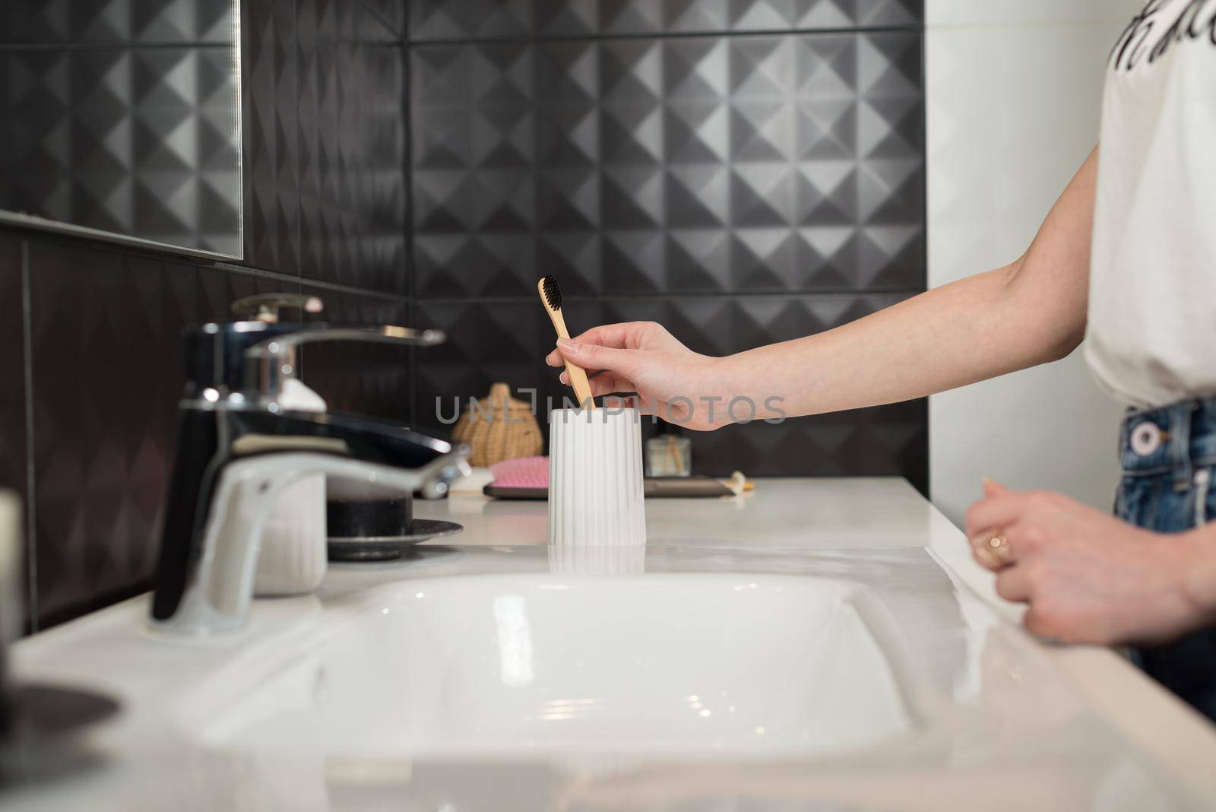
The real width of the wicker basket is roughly 9 cm.
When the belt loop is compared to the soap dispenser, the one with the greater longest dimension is the soap dispenser.
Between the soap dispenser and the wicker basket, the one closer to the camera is the soap dispenser.
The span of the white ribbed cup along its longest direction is 10 cm.
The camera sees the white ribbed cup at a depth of 117 cm.
